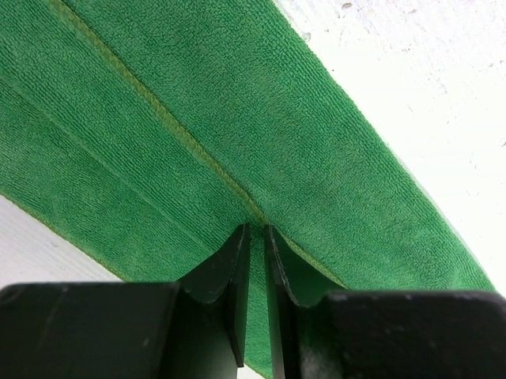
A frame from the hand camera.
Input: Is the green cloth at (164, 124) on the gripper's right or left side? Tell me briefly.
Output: Left, I think.
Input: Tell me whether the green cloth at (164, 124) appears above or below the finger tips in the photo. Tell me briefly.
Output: The green cloth at (164, 124) appears above the finger tips in the photo.
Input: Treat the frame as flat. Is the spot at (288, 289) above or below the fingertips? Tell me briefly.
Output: The spot at (288, 289) appears below the fingertips in the frame.
